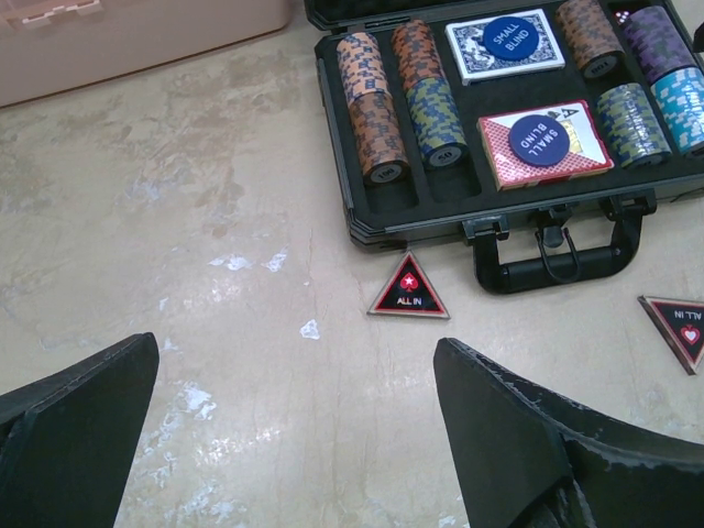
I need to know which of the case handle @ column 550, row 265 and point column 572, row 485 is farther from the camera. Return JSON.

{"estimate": "case handle @ column 550, row 265"}

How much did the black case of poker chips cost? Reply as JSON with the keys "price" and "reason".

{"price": null, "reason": "The photo doesn't show what the case cost."}

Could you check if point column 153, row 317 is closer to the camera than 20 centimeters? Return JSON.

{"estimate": false}

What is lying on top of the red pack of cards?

A round blue small blind button

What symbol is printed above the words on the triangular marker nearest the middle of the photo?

A red spade with a white star

